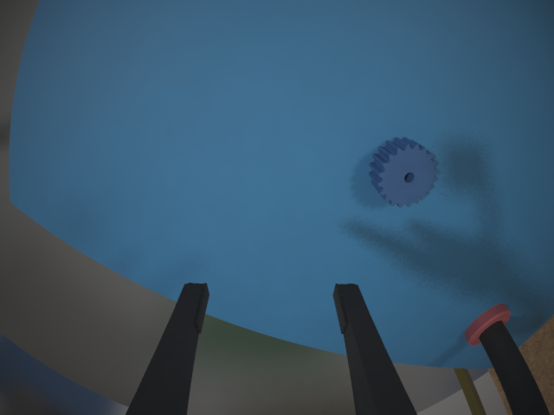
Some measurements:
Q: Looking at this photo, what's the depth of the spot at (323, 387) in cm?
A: 181.1 cm
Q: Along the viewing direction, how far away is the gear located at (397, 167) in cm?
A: 15.1 cm
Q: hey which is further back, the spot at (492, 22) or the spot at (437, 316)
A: the spot at (437, 316)
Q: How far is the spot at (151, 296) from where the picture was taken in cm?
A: 117.3 cm
